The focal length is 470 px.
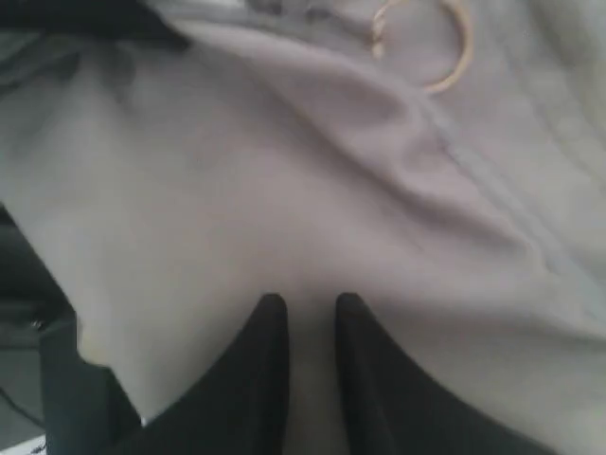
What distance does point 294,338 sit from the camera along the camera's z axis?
0.132 meters

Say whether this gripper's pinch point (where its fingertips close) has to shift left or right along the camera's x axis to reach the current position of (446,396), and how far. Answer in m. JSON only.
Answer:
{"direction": "right", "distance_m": 0.021}

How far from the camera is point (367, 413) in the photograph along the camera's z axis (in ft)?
0.234

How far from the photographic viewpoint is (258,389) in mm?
77

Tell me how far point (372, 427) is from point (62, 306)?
1.510 feet

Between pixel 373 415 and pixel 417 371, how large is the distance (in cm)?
1.6

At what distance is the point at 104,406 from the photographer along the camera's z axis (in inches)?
17.29

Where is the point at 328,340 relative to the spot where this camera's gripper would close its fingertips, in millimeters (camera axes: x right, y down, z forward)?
(6, 4, 12)

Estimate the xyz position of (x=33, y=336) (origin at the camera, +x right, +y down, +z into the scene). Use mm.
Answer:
(-267, 128, 468)

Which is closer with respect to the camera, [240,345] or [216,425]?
[216,425]

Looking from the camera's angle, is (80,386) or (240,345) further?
(80,386)

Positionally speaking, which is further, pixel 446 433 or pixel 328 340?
pixel 328 340

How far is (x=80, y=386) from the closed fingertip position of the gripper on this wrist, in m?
0.406

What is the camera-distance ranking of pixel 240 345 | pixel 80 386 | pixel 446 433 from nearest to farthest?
pixel 446 433
pixel 240 345
pixel 80 386

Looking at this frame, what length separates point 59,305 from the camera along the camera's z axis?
45.2 cm

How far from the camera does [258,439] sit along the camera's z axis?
0.216 ft

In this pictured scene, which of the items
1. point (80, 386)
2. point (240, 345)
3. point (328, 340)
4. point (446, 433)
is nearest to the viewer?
point (446, 433)

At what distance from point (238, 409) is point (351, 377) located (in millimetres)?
27

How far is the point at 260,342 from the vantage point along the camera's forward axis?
0.092 m

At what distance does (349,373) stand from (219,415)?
0.032 meters

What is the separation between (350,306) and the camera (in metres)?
0.108

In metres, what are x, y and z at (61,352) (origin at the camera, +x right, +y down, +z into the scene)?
(-0.230, 0.138, 0.451)

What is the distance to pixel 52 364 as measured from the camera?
45.7cm

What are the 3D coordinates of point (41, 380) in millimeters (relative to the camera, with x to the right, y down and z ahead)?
(-259, 171, 468)

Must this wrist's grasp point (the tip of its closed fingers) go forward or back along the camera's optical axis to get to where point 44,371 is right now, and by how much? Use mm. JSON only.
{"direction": "forward", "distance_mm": 344}
